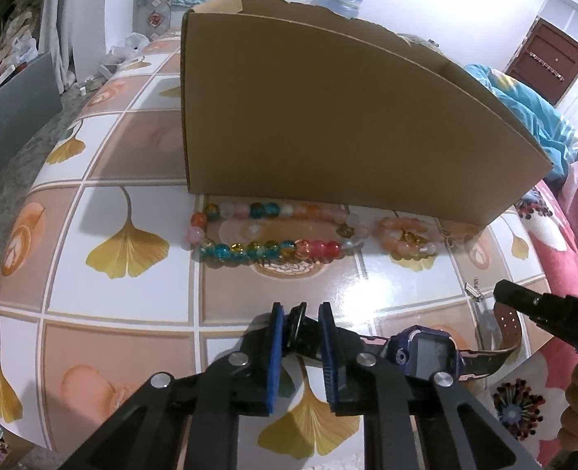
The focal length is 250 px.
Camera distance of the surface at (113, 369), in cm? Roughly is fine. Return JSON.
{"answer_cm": 9}
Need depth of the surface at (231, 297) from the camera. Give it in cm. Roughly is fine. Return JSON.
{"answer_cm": 13}
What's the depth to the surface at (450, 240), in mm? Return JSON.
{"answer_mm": 191}
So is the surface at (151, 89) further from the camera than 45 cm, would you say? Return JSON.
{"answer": false}
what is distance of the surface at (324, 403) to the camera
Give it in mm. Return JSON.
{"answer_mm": 105}
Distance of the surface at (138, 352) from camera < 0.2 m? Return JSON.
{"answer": true}
